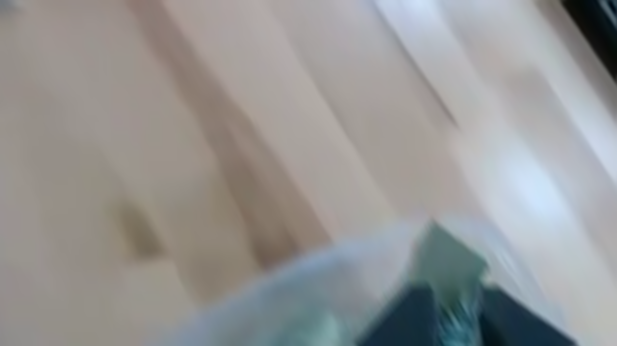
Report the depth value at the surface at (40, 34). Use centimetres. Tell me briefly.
23.8 cm.
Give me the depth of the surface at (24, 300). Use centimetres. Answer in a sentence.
I'd estimate 19.6 cm.
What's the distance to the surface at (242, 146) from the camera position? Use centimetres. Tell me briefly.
About 24.5 cm.
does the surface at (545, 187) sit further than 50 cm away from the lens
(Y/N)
N
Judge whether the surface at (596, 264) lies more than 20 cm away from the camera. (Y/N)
Y
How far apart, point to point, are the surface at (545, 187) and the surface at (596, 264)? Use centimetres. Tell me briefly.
Somewhere around 4.4 cm.
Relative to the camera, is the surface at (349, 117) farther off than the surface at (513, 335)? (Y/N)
Y
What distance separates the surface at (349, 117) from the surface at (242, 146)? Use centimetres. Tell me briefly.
Best guess: 5.0 cm.
